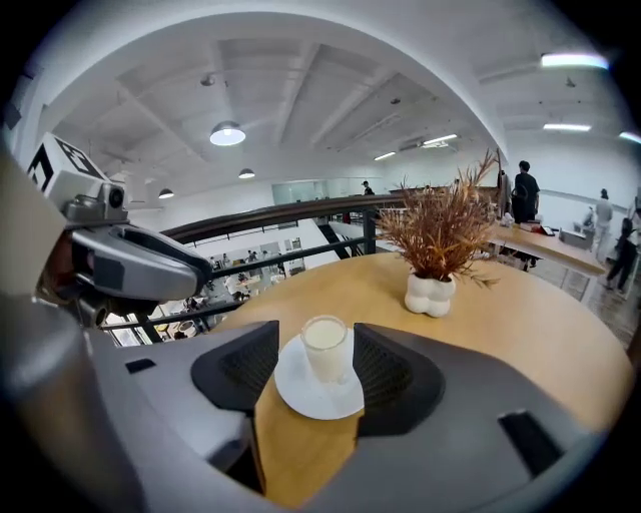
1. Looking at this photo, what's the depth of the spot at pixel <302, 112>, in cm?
~318.2 centimeters
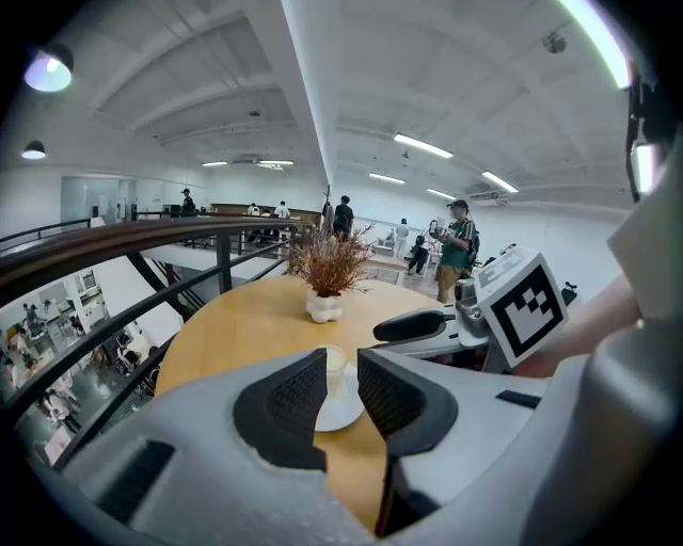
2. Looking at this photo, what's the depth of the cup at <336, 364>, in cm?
~21.2 centimeters
